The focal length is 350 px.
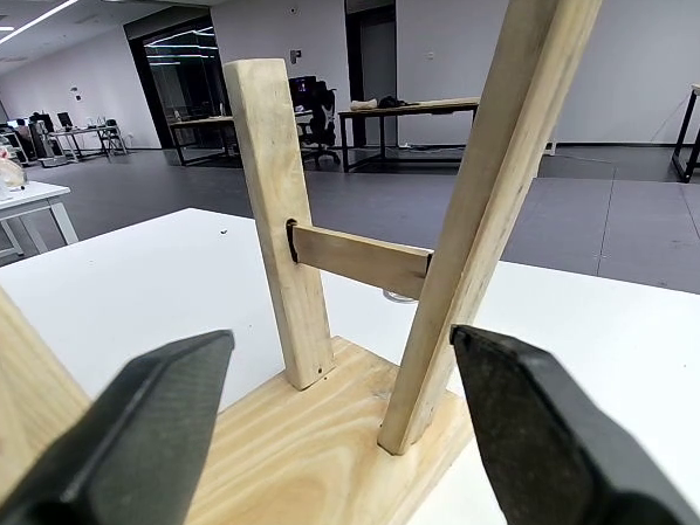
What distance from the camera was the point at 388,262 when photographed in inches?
7.11

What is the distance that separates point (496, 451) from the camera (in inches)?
2.84

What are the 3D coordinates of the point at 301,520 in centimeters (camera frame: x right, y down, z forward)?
(-2.5, 13.3, 17.2)

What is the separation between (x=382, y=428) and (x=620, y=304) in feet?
0.892

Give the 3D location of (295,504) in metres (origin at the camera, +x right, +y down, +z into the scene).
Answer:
(-0.029, 0.130, 0.180)

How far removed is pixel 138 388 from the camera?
62 mm

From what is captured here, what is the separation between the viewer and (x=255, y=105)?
182 millimetres

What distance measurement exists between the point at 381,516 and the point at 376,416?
0.063 metres

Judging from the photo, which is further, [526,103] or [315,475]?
[315,475]

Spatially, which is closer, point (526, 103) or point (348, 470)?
point (526, 103)

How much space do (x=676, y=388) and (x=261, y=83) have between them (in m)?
0.329

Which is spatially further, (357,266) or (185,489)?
(357,266)

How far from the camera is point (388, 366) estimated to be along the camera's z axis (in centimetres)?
27.0

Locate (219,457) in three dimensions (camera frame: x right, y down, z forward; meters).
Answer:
(-0.082, 0.123, 0.214)

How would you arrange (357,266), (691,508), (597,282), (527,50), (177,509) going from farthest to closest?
1. (597,282)
2. (357,266)
3. (527,50)
4. (177,509)
5. (691,508)

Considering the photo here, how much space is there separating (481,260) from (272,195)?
0.384 feet

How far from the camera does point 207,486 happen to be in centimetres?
19.6

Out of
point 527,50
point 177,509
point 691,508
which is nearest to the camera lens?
point 691,508

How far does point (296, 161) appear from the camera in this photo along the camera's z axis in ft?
0.669

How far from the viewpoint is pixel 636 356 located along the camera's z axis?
0.881 feet

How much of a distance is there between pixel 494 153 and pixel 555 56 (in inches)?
1.20

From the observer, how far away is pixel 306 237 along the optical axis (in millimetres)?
207

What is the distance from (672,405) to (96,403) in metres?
0.319
